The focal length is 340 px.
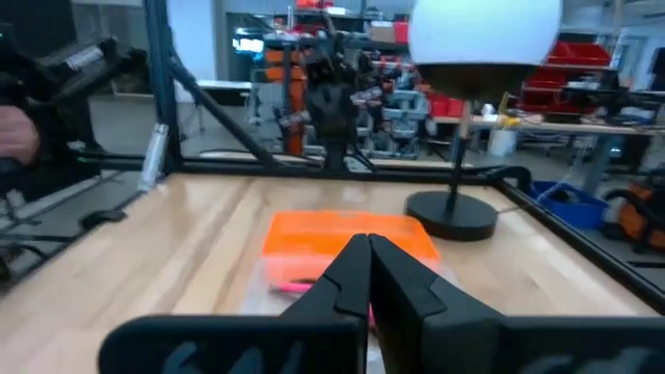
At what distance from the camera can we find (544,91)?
3204mm

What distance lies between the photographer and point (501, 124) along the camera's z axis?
81.51 inches

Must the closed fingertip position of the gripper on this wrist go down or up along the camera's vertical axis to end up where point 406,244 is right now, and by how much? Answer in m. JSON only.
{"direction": "down", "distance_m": 0.057}

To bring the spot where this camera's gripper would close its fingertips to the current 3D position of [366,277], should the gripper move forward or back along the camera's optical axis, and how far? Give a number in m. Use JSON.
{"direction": "back", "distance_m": 0.035}

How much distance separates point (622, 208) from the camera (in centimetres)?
203.5

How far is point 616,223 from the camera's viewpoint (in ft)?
6.815

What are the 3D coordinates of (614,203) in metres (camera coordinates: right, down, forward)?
(1.764, 0.094, 2.123)

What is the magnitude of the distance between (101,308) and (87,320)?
1.7cm

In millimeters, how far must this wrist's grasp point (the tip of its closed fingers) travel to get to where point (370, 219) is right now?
388

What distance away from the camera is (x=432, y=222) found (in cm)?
50.4

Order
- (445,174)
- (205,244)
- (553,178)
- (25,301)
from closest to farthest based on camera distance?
1. (25,301)
2. (205,244)
3. (445,174)
4. (553,178)

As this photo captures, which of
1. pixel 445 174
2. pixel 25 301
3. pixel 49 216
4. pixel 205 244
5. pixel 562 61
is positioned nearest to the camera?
pixel 25 301

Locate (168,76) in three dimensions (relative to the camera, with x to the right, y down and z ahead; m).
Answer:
(-0.322, -0.216, 0.652)

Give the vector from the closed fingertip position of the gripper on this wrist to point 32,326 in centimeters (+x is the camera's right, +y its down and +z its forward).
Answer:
(-28.8, 10.9, 20.0)

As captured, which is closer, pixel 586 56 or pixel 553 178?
pixel 553 178

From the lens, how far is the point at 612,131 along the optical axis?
214.6cm

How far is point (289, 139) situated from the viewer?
2.394 m

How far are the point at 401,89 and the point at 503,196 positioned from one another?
1.509m

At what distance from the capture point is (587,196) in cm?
220.1

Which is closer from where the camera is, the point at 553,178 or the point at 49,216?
the point at 49,216

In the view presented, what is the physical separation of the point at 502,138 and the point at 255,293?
10.919 ft

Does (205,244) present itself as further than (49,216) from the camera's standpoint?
No

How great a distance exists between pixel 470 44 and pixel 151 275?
464mm

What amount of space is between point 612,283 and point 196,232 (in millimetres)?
546

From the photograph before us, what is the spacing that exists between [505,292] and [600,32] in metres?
4.978

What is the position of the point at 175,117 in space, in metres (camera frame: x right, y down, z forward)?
(-0.324, -0.142, 0.684)

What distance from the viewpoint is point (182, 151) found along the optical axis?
723mm
